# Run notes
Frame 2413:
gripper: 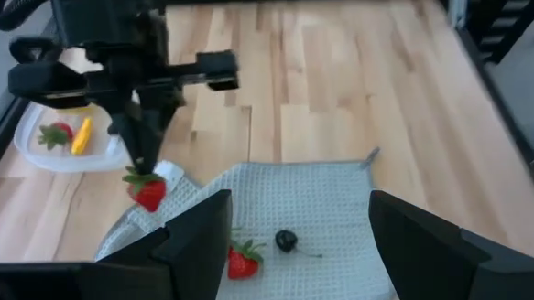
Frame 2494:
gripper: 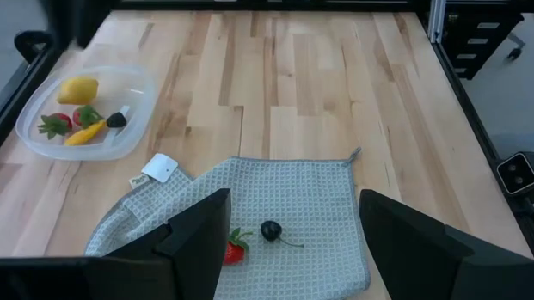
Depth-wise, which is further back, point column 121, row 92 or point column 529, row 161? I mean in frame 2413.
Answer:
point column 529, row 161
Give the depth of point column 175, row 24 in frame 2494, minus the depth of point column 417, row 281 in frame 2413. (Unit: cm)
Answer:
50.5
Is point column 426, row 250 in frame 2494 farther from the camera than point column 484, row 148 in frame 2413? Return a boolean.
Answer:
False
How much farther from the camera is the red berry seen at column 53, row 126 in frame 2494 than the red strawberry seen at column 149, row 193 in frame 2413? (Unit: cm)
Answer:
12.9
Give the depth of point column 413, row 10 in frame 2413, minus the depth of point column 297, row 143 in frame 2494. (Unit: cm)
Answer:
14.3
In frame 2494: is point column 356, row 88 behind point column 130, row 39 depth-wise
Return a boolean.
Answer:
False
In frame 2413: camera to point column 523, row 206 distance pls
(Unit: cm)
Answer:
34.3
